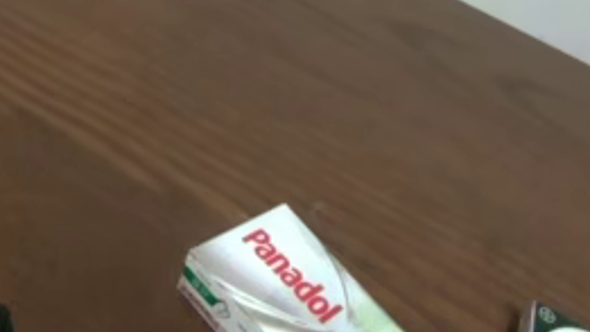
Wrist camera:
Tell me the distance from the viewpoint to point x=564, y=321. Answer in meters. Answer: 0.327 meters
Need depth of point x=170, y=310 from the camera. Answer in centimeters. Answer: 29.6 centimeters
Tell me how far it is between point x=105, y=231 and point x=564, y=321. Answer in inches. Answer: 7.9 inches
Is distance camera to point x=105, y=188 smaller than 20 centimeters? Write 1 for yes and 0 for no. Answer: 0
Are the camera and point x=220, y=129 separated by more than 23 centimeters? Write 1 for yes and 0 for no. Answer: 1
